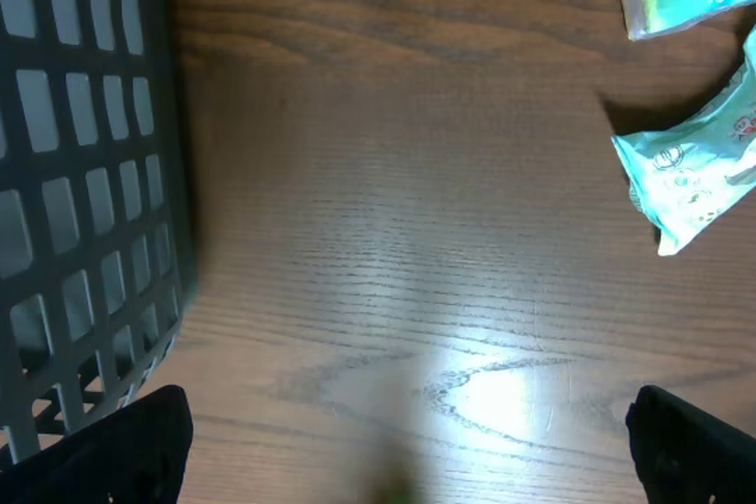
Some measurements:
Q1. How much must you move, and which ways, to put your fingers on the teal wipes packet at 696,165?
A1. Right by 13.9 cm, up by 1.5 cm, forward by 14.1 cm.

